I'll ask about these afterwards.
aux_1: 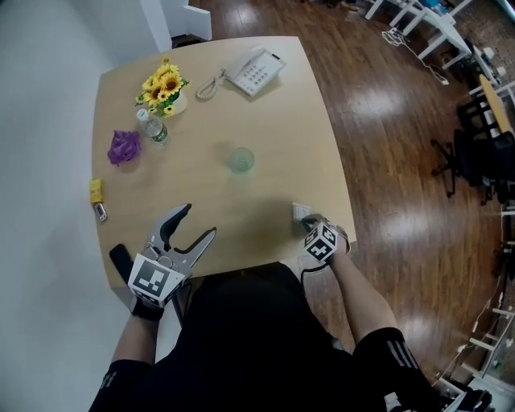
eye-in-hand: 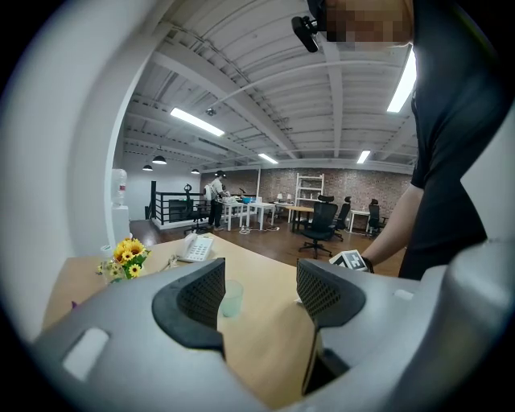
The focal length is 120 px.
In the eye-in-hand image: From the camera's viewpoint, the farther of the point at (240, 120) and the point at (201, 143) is the point at (201, 143).
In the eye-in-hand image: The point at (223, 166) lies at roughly 6.10 m from the camera.
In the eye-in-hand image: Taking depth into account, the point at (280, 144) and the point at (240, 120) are 1.36 m apart.
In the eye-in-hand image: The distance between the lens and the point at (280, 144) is 3.48 m.
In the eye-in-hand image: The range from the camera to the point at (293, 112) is 2.30 m.
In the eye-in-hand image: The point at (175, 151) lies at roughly 4.53 m from the camera.
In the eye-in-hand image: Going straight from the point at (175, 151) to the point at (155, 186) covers 2.28 m.
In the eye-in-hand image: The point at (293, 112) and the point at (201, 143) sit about 3.23 m from each other.
